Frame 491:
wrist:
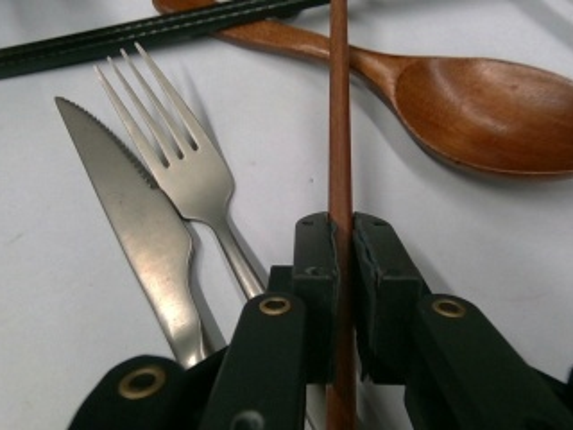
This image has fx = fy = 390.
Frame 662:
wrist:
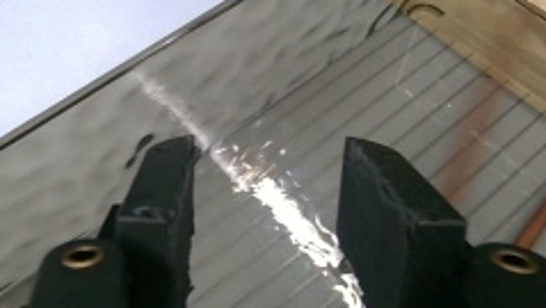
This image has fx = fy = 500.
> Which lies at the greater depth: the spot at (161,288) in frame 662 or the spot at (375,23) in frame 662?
That would be the spot at (375,23) in frame 662.
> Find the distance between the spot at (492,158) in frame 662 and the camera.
Looks like 0.215 m.
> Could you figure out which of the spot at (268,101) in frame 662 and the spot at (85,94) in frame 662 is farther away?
The spot at (268,101) in frame 662, I'd say.
